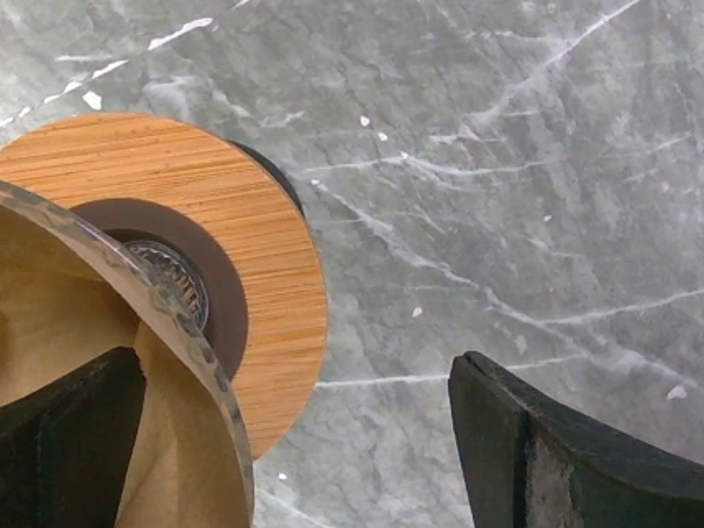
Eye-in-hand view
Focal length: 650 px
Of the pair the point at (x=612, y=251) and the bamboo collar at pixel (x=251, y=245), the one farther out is the point at (x=612, y=251).
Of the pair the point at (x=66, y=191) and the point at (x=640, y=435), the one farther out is the point at (x=640, y=435).
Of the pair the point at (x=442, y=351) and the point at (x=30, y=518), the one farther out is the point at (x=442, y=351).
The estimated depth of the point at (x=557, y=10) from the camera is 12 inches.
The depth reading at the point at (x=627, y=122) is 12 inches.
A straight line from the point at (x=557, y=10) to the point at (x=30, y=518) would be 11 inches long.
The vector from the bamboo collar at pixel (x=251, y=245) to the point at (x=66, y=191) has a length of 2 inches.
